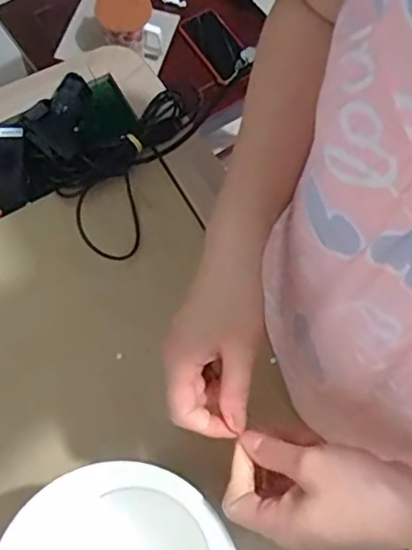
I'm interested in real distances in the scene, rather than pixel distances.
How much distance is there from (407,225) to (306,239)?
9.8cm

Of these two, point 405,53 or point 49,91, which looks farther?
point 49,91

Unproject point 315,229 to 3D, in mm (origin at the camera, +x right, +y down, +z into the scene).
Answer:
(66, -27, 361)

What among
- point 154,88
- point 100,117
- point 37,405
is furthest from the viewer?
point 154,88

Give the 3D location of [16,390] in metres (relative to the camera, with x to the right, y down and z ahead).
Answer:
(-0.180, 0.109, 0.564)

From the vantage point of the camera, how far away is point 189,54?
110.5 cm

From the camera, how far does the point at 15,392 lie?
0.563m

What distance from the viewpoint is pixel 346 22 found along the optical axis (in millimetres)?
295

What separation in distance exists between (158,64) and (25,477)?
79.5 centimetres

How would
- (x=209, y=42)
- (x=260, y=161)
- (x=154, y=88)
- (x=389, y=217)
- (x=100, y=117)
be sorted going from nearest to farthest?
(x=389, y=217)
(x=260, y=161)
(x=100, y=117)
(x=154, y=88)
(x=209, y=42)

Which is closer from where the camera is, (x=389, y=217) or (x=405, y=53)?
(x=405, y=53)

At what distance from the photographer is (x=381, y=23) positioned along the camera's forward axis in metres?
0.265

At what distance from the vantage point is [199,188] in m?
0.590

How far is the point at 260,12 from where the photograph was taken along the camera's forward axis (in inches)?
43.78

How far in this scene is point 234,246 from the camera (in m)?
0.369

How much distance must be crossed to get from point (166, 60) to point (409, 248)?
0.901 m

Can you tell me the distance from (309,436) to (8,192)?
0.379 m

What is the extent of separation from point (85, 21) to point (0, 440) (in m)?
0.832

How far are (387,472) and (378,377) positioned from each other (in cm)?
5.5

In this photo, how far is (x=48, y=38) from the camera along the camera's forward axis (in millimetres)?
1169

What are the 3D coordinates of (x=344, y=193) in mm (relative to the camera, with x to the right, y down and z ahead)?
(72, -43, 311)

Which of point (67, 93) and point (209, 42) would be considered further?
point (209, 42)

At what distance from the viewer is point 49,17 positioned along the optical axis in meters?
1.142
